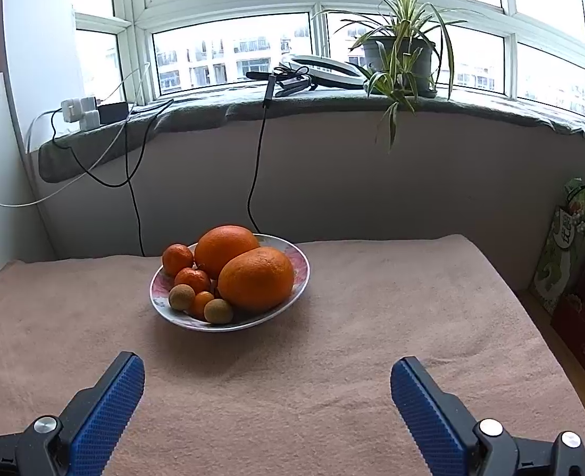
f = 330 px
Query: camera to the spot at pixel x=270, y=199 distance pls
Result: Approximately 0.570 m.
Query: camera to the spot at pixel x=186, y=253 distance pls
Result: Approximately 0.358 m.
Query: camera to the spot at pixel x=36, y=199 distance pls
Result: Approximately 0.556 m.
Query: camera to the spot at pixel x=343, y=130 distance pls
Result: Approximately 0.523 m.
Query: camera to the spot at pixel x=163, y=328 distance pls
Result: Approximately 0.321 m.
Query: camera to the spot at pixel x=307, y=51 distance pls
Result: Approximately 1.157 m.
